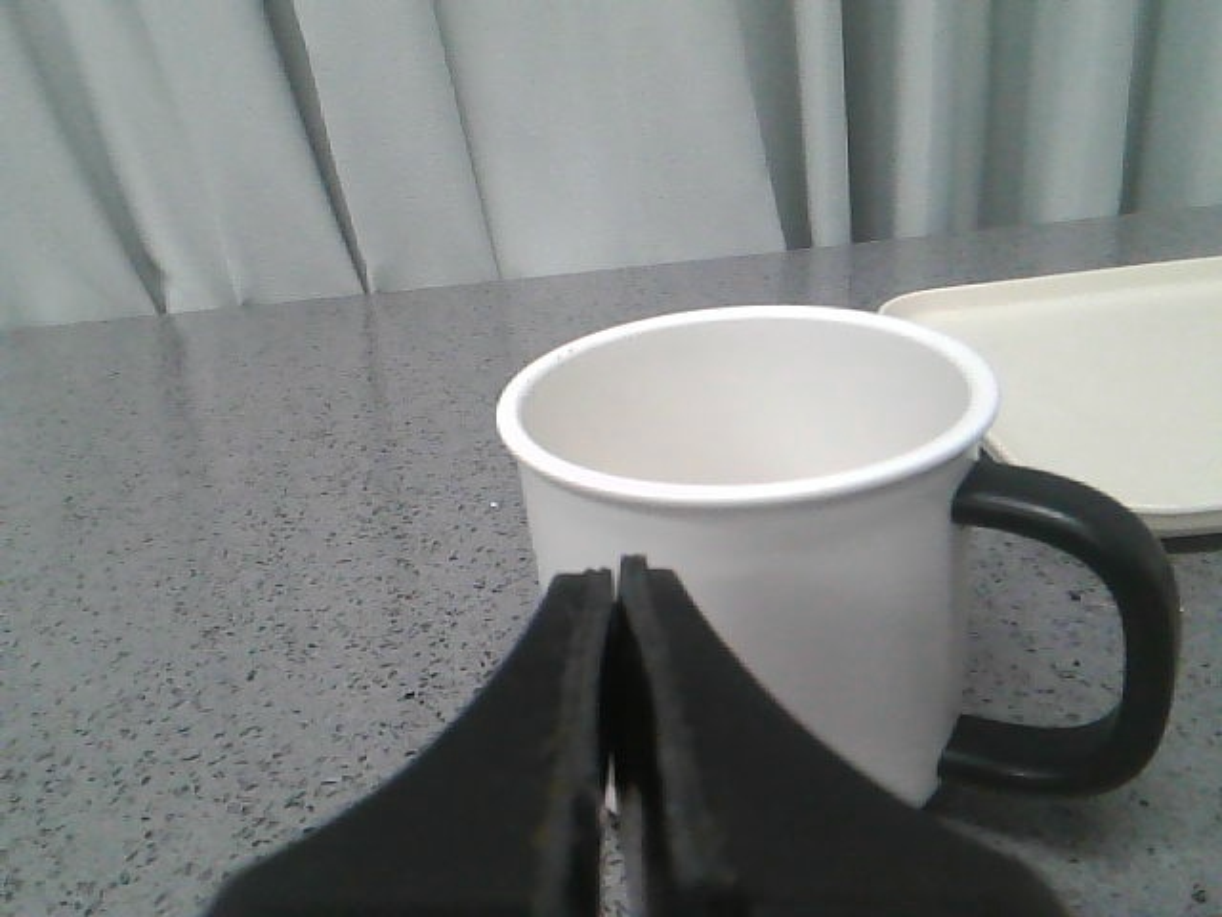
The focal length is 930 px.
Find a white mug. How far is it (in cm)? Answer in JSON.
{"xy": [764, 554], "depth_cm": 14.5}
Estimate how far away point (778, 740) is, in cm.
7.7
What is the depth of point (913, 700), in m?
0.167
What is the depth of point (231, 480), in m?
0.373
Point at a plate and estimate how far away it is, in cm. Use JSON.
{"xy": [1089, 373], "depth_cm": 37.2}
